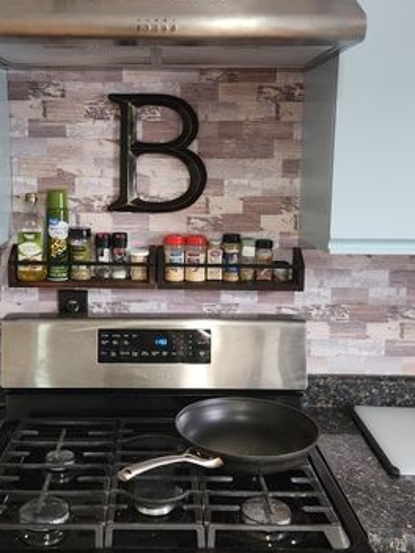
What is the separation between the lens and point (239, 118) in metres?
1.69

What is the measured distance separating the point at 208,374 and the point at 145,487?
0.42 meters

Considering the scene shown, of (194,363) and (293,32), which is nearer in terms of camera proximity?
(293,32)

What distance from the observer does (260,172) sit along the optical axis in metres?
1.72

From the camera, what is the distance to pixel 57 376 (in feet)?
5.41

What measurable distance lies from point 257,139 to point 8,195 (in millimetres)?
695

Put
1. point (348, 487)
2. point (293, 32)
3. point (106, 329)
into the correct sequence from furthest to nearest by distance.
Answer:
1. point (106, 329)
2. point (348, 487)
3. point (293, 32)

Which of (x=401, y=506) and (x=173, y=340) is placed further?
(x=173, y=340)

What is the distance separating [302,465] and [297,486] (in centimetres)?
7

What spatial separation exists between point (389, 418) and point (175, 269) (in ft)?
2.28

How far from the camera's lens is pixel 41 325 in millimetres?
1640

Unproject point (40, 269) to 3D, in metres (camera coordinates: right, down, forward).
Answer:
(-0.45, -0.02, 1.65)

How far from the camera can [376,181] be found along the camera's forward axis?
1.42m

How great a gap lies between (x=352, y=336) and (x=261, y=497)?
64 centimetres

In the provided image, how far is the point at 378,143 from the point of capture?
1.41m

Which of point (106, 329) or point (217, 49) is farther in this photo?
point (106, 329)

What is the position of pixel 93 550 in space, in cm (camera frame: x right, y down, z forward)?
(-21, 49, 113)

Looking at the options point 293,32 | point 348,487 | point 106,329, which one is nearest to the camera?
point 293,32

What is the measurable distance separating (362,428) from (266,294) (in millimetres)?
428

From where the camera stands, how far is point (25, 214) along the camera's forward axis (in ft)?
5.55

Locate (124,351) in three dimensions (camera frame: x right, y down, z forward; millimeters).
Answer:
(-223, 199, 1663)

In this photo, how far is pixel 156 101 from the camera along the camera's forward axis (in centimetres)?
165

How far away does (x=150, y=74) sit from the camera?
1647 millimetres
